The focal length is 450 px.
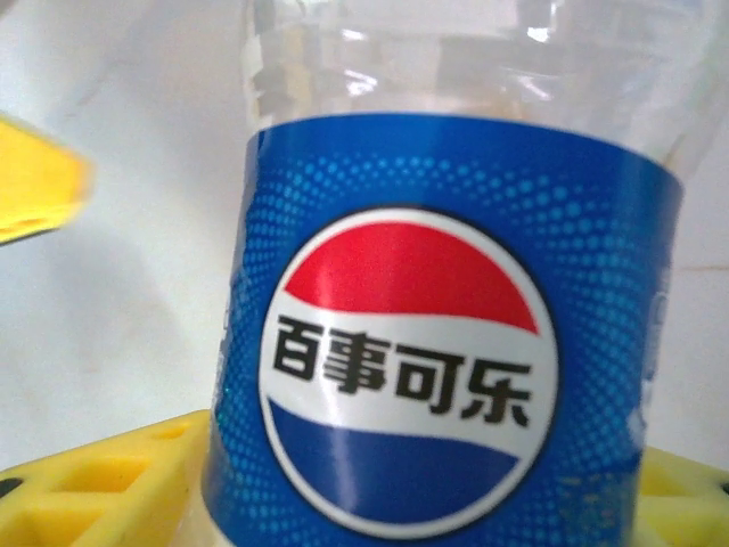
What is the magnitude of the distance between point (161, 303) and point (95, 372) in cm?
6.3

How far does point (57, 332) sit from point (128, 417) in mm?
93

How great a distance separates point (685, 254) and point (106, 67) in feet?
1.394

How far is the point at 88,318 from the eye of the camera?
11.77 inches

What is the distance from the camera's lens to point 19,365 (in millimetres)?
310

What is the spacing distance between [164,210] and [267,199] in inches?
10.54

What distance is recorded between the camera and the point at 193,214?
0.290 metres

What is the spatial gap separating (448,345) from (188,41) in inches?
14.57

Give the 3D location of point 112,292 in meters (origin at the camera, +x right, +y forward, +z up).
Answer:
(-0.167, 0.297, -0.012)

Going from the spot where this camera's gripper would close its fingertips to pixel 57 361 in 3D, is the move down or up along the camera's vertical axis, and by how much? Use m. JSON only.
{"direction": "down", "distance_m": 0.026}

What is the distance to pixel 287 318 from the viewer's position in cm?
5.7

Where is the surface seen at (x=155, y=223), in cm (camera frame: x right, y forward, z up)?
(-13.9, 30.0, 3.3)

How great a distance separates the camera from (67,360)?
29.6 centimetres

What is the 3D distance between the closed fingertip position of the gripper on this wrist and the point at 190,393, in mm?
192

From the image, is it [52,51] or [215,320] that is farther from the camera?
[52,51]

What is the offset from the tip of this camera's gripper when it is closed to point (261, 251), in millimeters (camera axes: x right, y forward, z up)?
(-15, -32, 37)

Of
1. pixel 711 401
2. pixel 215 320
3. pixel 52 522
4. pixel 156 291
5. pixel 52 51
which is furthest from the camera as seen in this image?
pixel 52 51

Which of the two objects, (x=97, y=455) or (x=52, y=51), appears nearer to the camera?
(x=97, y=455)

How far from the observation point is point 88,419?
0.276 m

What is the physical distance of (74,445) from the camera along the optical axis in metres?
0.275

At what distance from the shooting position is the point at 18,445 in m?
0.291

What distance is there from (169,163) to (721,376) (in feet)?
1.076

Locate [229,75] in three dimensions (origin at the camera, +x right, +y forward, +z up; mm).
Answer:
(-93, 312, 139)

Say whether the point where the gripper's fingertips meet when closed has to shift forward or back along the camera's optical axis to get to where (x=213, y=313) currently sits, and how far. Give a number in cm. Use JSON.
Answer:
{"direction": "forward", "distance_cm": 16.9}

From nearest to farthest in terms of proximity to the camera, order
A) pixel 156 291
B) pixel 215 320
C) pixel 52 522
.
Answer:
pixel 52 522, pixel 215 320, pixel 156 291

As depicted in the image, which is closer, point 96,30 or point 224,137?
point 224,137

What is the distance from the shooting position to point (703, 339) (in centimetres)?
17.6
